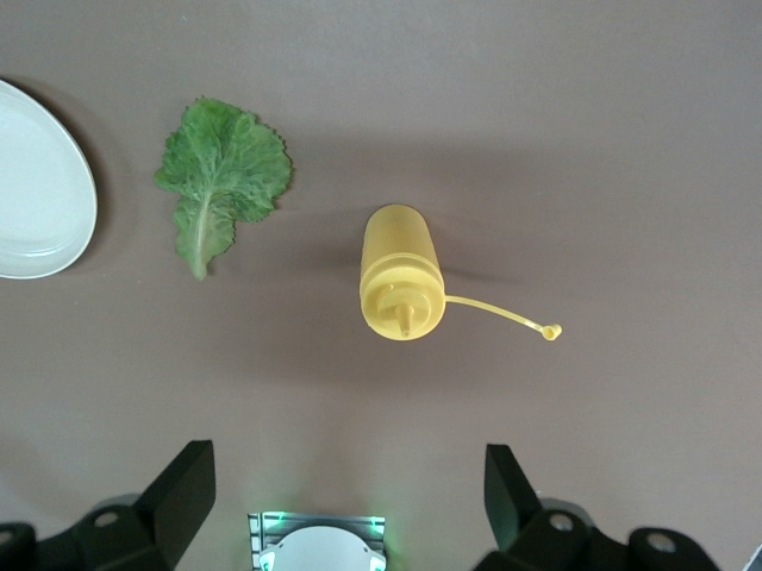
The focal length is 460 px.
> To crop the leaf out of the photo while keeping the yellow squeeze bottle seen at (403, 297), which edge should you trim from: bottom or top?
top
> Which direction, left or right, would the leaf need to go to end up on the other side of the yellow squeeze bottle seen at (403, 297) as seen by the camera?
right
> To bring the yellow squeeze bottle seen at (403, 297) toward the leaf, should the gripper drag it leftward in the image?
yes
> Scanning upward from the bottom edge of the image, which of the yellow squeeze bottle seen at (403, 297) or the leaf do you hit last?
the leaf
